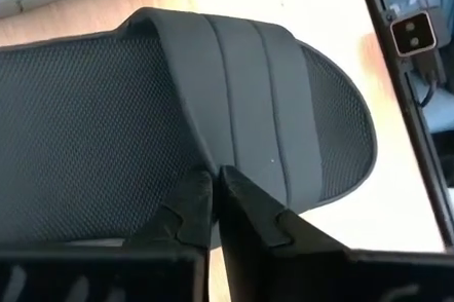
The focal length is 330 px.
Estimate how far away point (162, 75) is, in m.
0.138
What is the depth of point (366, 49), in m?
0.401
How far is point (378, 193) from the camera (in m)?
0.384
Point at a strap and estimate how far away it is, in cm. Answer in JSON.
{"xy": [235, 58], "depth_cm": 13.8}
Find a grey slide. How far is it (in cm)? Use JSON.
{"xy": [28, 143], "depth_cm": 13.5}
